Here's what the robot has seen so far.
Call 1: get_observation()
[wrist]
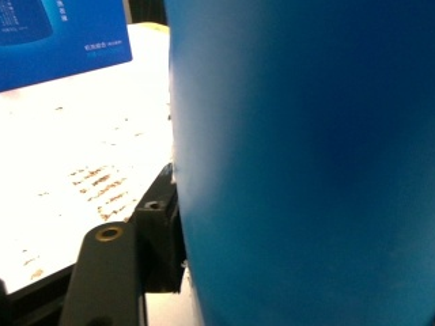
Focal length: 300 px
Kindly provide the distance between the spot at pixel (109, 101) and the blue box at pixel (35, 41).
11.2 cm
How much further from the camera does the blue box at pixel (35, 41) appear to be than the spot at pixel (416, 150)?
29.6 cm
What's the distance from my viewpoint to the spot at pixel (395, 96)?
3.7 cm
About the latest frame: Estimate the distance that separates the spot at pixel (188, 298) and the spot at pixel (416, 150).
12.5 cm
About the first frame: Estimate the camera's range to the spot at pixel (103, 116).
28.7 cm
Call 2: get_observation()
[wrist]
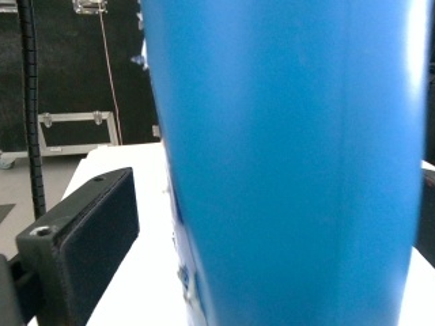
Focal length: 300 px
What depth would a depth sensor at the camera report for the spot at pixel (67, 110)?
175.5 cm
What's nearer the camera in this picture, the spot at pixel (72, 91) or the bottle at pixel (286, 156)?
The bottle at pixel (286, 156)
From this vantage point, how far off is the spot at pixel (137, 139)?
185.1 cm
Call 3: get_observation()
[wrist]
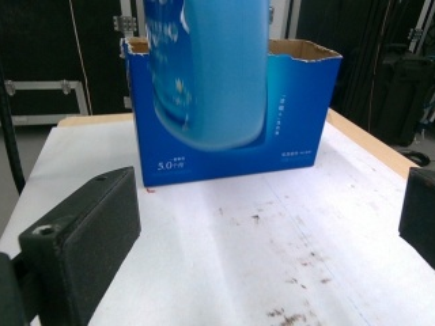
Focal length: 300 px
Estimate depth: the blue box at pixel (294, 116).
37.8 cm
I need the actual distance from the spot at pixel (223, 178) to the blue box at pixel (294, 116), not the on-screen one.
12.6 cm
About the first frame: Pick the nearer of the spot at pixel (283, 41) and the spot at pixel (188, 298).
The spot at pixel (283, 41)
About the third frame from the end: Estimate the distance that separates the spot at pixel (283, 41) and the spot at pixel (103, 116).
27.6 cm
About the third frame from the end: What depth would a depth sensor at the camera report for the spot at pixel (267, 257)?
5.4 cm
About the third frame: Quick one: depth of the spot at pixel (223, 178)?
40.5 cm
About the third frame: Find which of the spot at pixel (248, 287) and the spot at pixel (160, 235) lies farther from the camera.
The spot at pixel (160, 235)
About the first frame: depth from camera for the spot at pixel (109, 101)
31.5 cm
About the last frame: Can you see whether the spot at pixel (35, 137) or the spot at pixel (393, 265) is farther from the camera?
The spot at pixel (35, 137)
